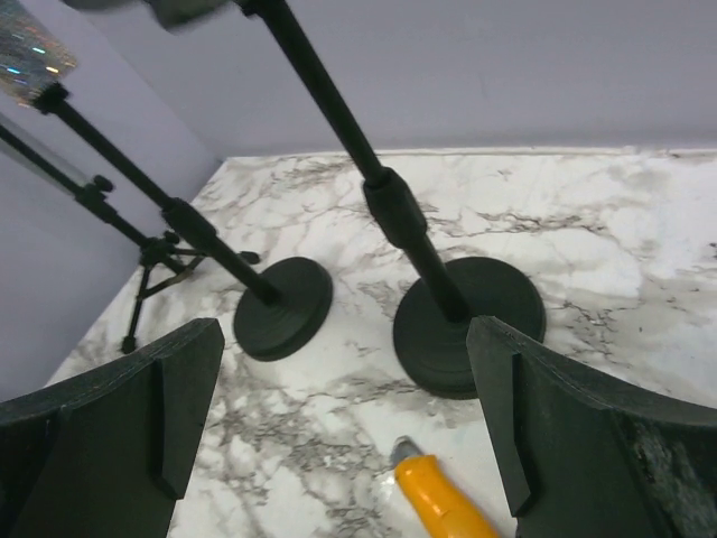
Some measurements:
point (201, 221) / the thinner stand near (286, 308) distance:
11.1 centimeters
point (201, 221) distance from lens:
33.9 centimeters
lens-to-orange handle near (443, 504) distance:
24.2 centimeters
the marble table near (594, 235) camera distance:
31.4 centimeters
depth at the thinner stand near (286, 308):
40.2 centimeters
